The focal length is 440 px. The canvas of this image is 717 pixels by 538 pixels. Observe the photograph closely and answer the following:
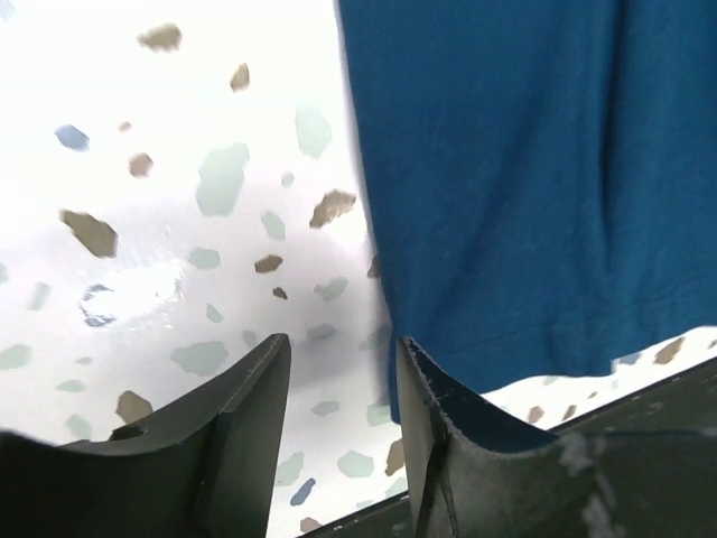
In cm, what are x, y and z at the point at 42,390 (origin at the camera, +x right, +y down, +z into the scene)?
(-11.7, 4.2, 15.6)

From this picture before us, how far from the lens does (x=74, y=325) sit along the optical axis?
0.498 feet

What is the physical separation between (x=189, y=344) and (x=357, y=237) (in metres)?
0.075

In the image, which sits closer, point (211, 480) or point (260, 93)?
point (211, 480)

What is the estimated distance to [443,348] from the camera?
0.181 metres

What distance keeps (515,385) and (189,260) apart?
0.156 meters

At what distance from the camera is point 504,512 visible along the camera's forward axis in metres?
0.048

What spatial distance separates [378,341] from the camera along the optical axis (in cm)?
18.3

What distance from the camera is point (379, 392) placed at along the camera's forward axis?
0.625 feet

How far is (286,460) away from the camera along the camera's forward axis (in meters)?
0.189

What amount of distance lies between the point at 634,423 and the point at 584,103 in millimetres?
171

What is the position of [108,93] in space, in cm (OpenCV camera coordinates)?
(-8.0, -5.6, 13.5)

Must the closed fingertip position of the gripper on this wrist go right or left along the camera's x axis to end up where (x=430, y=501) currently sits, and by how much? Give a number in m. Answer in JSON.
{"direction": "right", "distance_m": 0.020}

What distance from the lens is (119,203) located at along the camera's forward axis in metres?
0.144

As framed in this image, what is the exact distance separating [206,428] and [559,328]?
6.59 inches

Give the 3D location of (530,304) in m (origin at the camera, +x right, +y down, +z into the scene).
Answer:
(0.071, 0.014, 0.188)

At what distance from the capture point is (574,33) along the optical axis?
15.8 cm

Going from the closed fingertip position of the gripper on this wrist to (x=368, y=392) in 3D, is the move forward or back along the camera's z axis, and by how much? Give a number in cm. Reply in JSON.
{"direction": "forward", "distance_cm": 4.1}

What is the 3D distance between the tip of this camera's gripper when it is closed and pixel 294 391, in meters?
0.046

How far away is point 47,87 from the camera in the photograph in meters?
0.131

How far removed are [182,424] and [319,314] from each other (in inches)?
3.90

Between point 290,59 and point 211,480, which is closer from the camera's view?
point 211,480

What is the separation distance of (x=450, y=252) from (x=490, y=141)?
45mm

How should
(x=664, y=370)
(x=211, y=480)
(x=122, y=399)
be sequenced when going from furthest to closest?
(x=664, y=370)
(x=122, y=399)
(x=211, y=480)

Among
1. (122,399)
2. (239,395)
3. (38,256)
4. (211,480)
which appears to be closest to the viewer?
(211,480)

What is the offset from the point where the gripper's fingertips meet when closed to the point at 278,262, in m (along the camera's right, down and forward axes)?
(-0.024, -0.028, 0.015)
